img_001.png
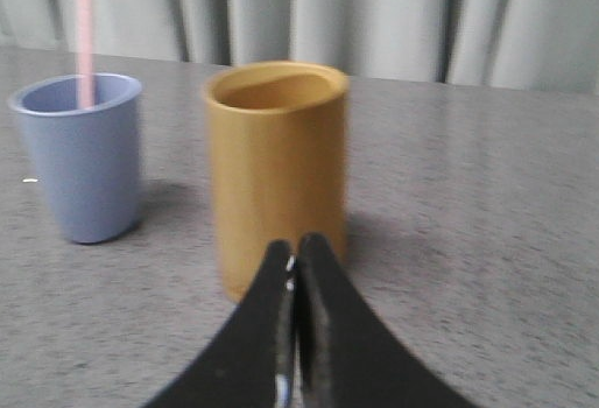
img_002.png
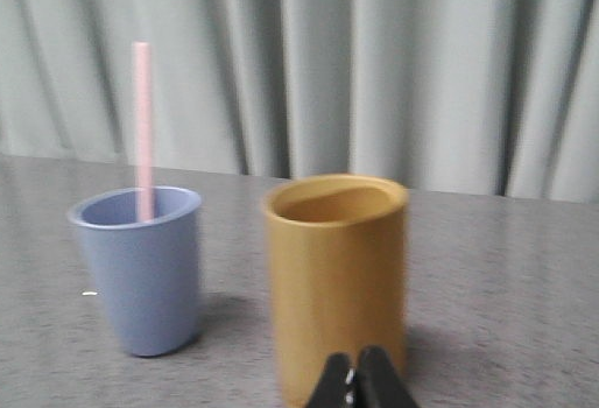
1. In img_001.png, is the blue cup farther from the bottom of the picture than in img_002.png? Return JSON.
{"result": "yes"}
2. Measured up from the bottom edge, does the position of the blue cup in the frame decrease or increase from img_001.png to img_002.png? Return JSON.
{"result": "decrease"}
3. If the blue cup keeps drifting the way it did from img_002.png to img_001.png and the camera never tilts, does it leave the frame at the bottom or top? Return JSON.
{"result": "top"}
